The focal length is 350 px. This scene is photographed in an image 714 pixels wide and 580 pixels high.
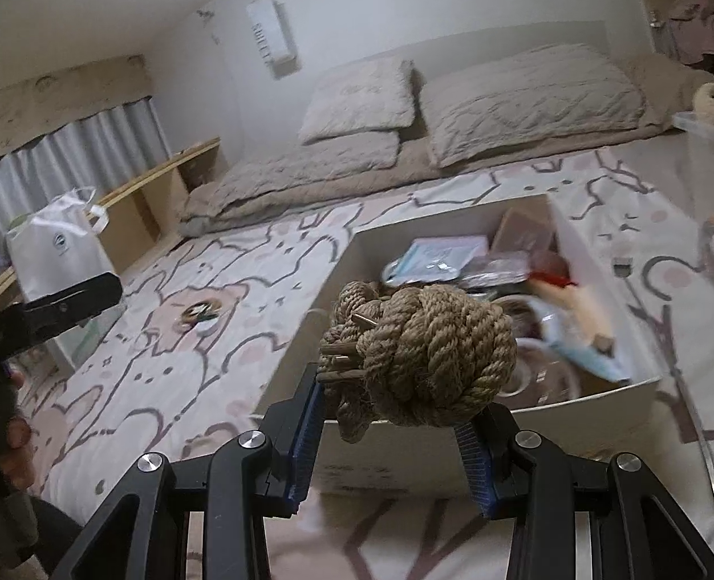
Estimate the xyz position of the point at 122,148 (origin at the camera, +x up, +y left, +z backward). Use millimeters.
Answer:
(619, 1070, -1233)

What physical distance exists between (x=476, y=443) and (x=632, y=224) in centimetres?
53.9

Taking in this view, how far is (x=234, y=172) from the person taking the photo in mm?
1116

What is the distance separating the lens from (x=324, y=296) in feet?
1.181

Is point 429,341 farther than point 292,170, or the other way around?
point 292,170

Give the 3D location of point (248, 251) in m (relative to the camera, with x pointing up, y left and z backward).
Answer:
(0.102, 0.294, -0.921)

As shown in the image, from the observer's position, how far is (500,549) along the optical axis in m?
0.176

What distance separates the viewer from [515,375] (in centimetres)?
21.6

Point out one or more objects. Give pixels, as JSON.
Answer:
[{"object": "brown rope knot ball", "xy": [426, 356]}, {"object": "white paper bag", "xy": [58, 248]}]

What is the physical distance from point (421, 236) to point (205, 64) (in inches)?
58.00

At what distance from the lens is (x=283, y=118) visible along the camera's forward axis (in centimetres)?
135.4

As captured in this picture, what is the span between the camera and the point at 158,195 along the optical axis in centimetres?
128.1

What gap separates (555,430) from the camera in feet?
0.520

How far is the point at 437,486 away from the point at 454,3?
55.85 inches

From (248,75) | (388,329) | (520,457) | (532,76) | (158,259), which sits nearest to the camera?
(520,457)

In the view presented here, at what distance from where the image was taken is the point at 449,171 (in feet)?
2.948

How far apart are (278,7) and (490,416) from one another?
156.4cm

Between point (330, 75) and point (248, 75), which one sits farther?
point (248, 75)
